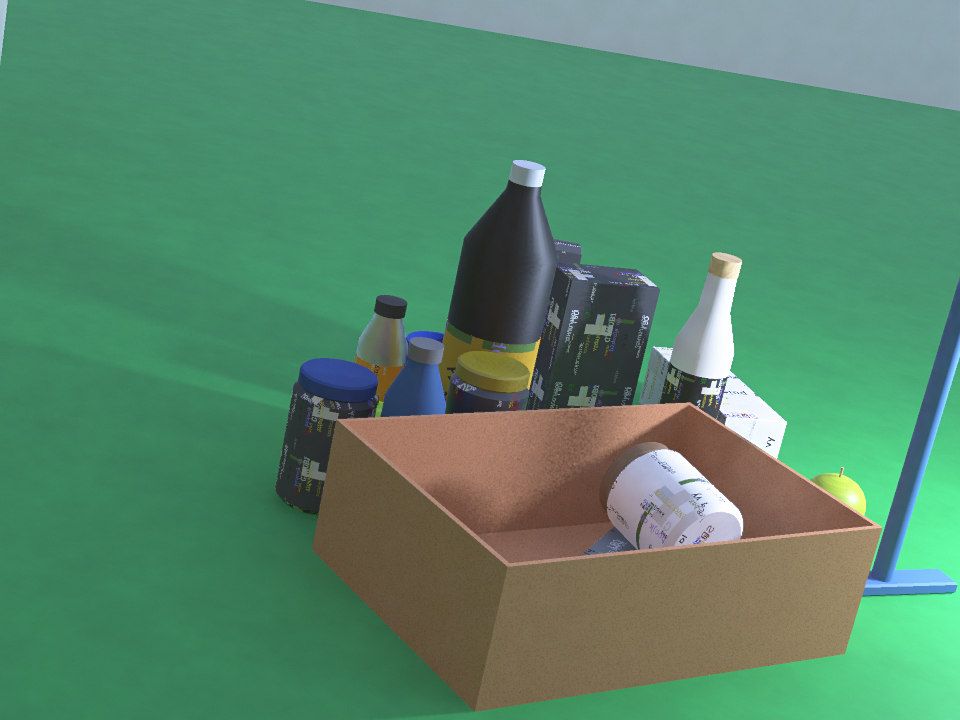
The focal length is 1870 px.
### which one is more distant point (600,685) or the box near (592,337)
My answer is the box near (592,337).

### Looking at this photo, what's the depth of the jar near (665,500)? I need it in feet.
Somewhere near 5.1 feet.

### Quick one: depth of point (735,501)? I need it in feet.
Roughly 5.5 feet from the viewpoint.

### How distant is the box near (592,337) from the jar near (665,500)? I need it in feet.
Roughly 1.2 feet.

